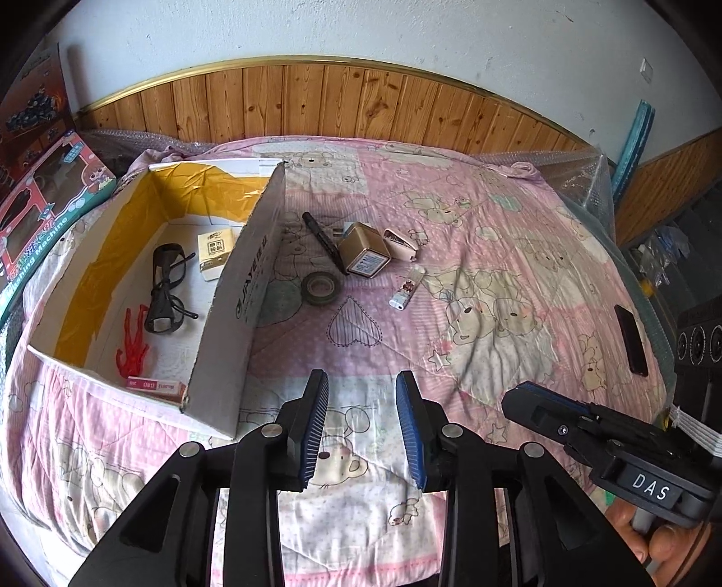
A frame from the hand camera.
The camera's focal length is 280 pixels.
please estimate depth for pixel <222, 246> About 32.1 centimetres.
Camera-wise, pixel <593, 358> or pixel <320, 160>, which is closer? Pixel <593, 358>.
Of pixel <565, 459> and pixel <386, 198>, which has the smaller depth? Pixel <565, 459>.
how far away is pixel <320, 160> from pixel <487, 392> About 53.2 centimetres.
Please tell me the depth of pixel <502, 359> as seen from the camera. About 31.4 centimetres.
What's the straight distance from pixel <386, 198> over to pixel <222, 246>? About 29.8 centimetres.
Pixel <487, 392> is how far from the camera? About 28.7 centimetres.
